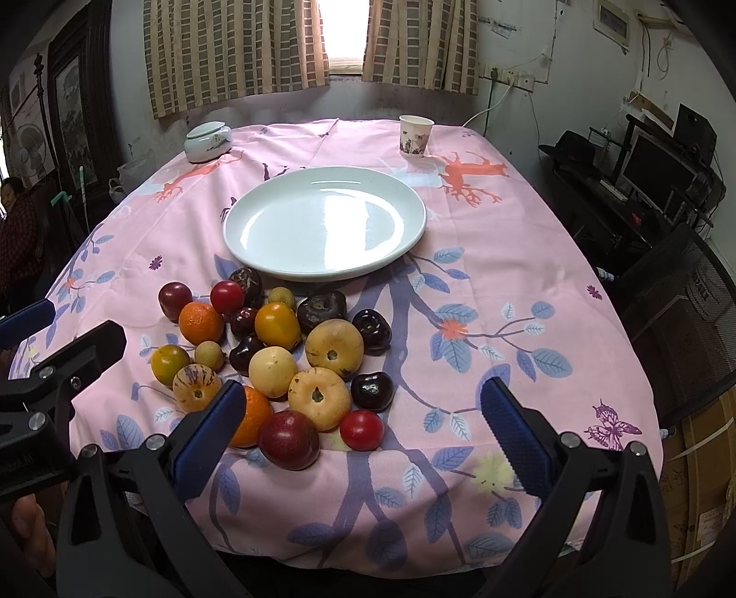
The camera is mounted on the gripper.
Which one is closer to the lens, the spot at x=471, y=260 or the spot at x=183, y=428, in this image?
Answer: The spot at x=183, y=428
Which one is closer to the lens, the spot at x=162, y=165 or the plate near x=322, y=221, in this image?
Answer: The plate near x=322, y=221
Which one is closer to the lens, the spot at x=354, y=82 or the spot at x=372, y=420, in this image?
Answer: The spot at x=372, y=420
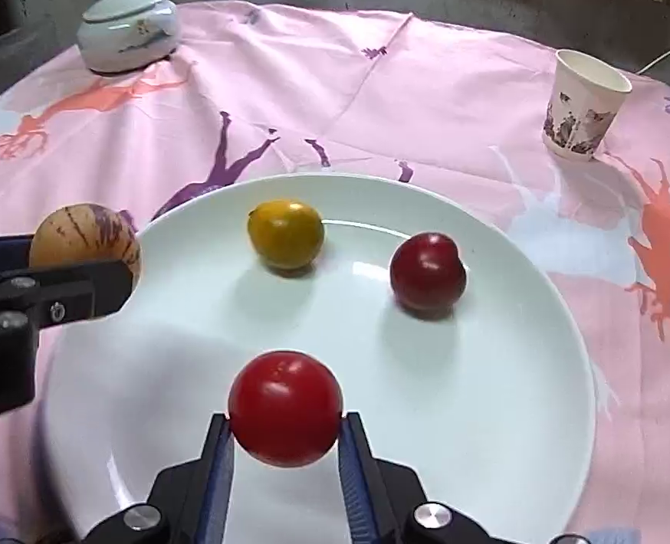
Which one is closer to the lens, the melon near x=85, y=246 or the red tomato near x=286, y=408, in this image?
Answer: The red tomato
Which one is closer to the lens, the spot at x=531, y=162 or the spot at x=479, y=390, in this image?
Answer: The spot at x=479, y=390
Which one is closer to the lens, the spot at x=291, y=195 or the spot at x=433, y=14, in this image?
Answer: The spot at x=291, y=195
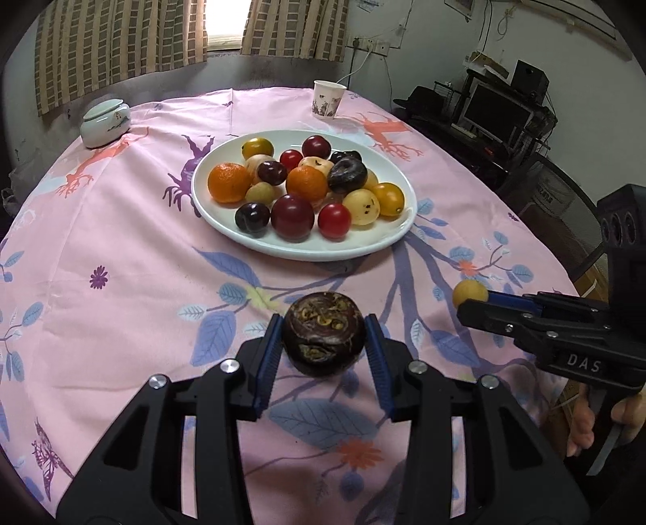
Which one is closer to the lens, the paper cup near x=329, y=99 or the pink flowered cloth near x=121, y=250, in this image?
Answer: The pink flowered cloth
Which one is closer to the lens, the spot at x=250, y=383 or the monitor near x=500, y=111, in this image?
Answer: The spot at x=250, y=383
Which one is closer to the lens, the spot at x=457, y=269 or the spot at x=430, y=318, in this image?
Answer: The spot at x=430, y=318
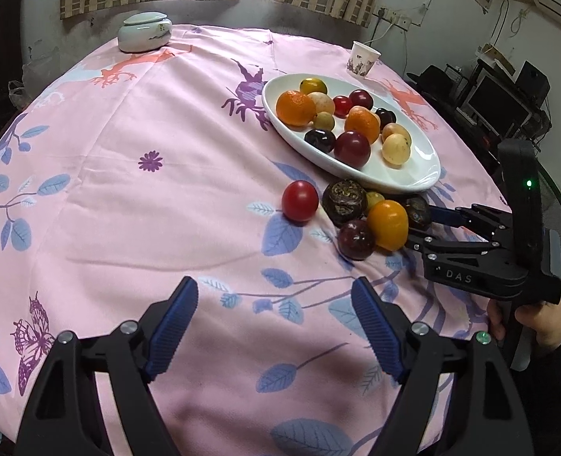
Which one is closer to the lens, the red tomato near x=300, y=201 or the white oval plate near x=416, y=157, in this image?
Answer: The red tomato
Which one is closer to the lens, the spot at x=385, y=161 or the paper cup near x=365, y=59, in this image?
Answer: The spot at x=385, y=161
Which one is closer to the lens, the orange-yellow tomato near x=387, y=225 or the lidded white ceramic jar near x=144, y=32, in this image?
Answer: The orange-yellow tomato
